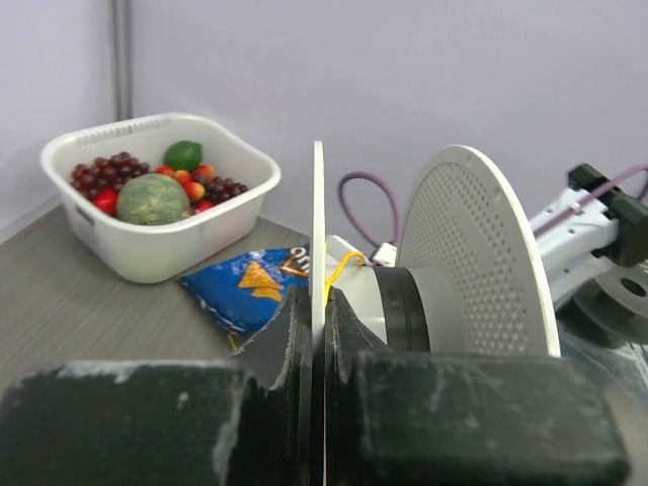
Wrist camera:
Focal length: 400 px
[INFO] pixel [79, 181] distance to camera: 25 inches
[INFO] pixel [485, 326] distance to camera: 6 inches
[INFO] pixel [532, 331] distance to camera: 4 inches
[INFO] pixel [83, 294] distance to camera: 24 inches
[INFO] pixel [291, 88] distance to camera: 30 inches
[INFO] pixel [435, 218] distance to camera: 7 inches
